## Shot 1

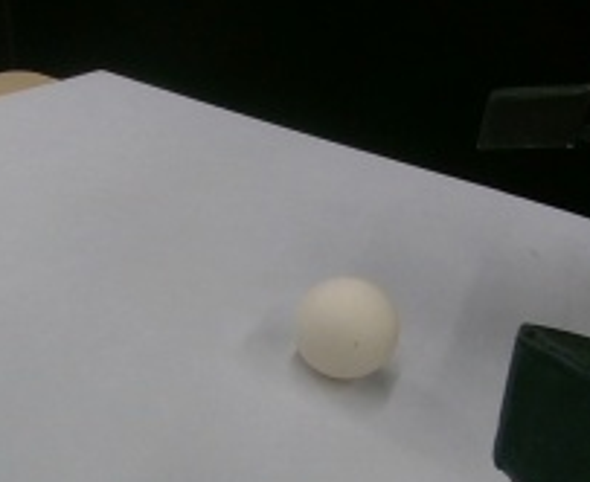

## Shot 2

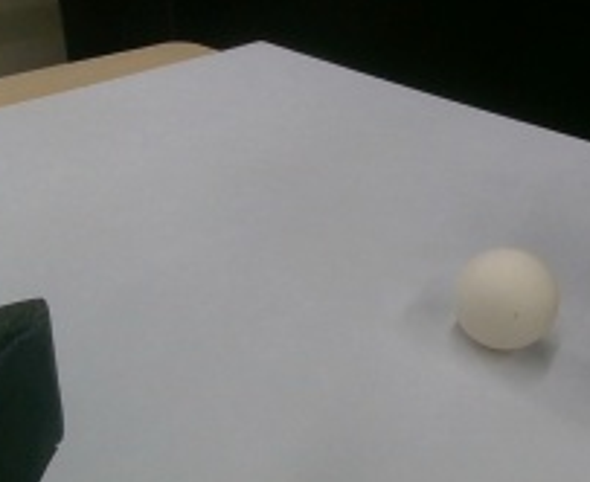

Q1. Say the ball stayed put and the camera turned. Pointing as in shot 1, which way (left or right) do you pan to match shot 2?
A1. left

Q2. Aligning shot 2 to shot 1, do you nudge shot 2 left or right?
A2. left

